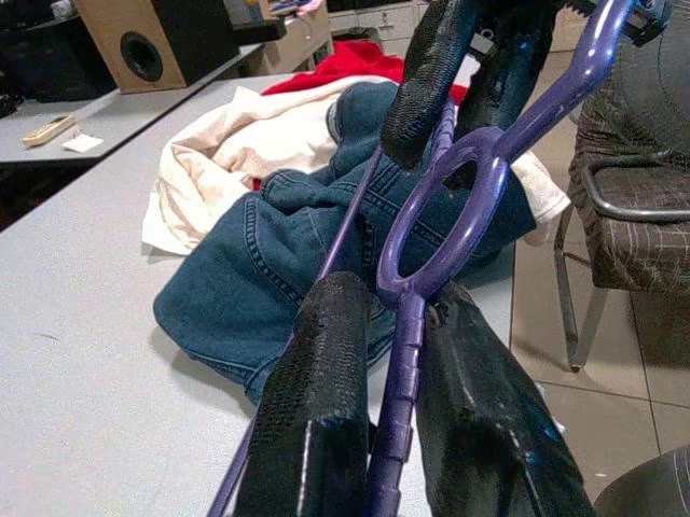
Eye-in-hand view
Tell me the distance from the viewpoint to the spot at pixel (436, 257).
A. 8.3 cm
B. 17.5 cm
A
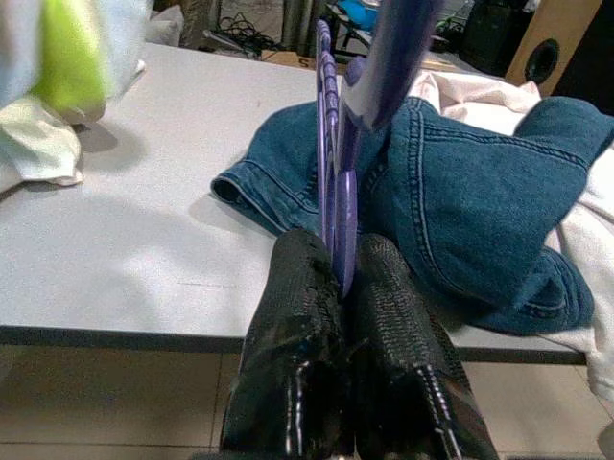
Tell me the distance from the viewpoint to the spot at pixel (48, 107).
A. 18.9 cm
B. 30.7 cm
B
